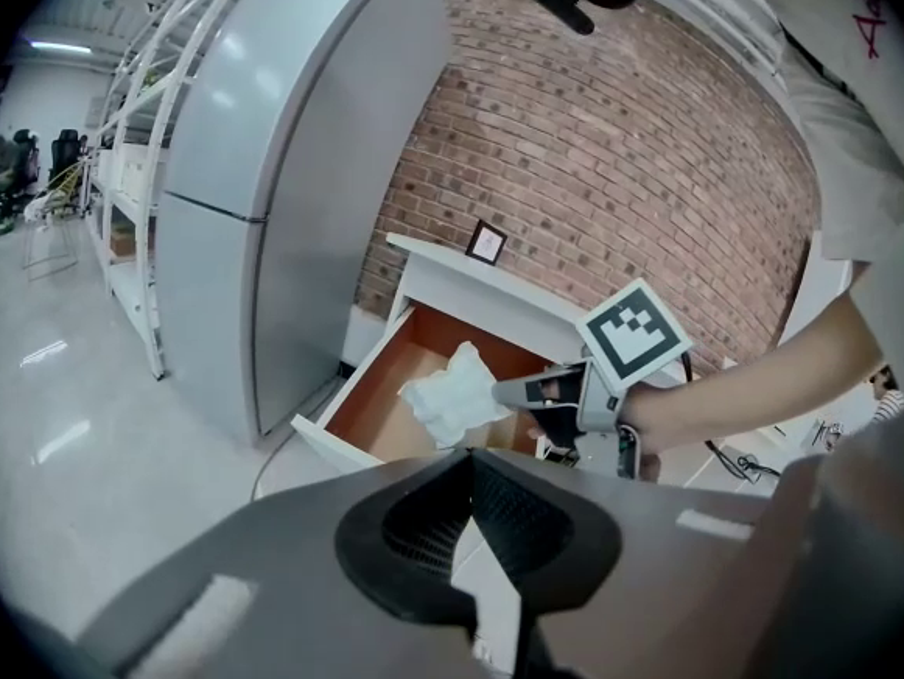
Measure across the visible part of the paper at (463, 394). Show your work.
Physical size ≈ 10.6 cm
Edges: (421, 424), (492, 374)
Size in pixels = √((492 − 421)² + (424 − 374)²) = 87 px
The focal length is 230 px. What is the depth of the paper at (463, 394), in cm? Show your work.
Depth = focal length × physical size / size in pixels = 230 × 10.6 / 87 = 28.0 cm
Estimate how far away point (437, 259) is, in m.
0.307
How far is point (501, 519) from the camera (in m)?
0.083
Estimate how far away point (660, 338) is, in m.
0.141
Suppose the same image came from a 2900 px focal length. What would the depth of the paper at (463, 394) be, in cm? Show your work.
Depth = focal length × physical size / size in pixels = 2900 × 10.6 / 87 = 353.3 cm
